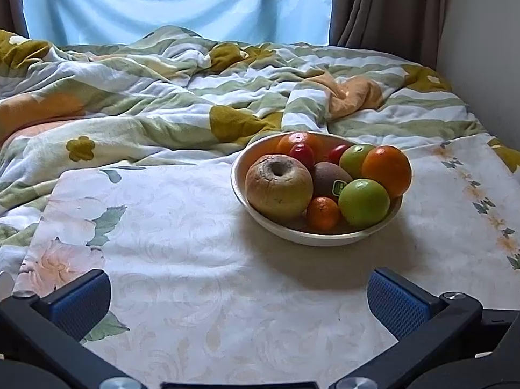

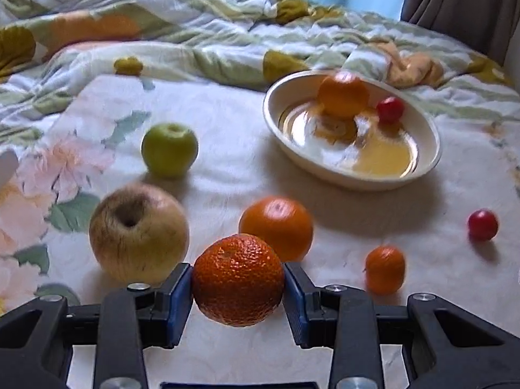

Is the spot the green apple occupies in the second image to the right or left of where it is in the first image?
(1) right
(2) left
(2)
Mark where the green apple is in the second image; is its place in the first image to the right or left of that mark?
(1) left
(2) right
(2)
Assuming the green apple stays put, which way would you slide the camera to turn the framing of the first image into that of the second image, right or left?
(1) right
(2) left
(1)
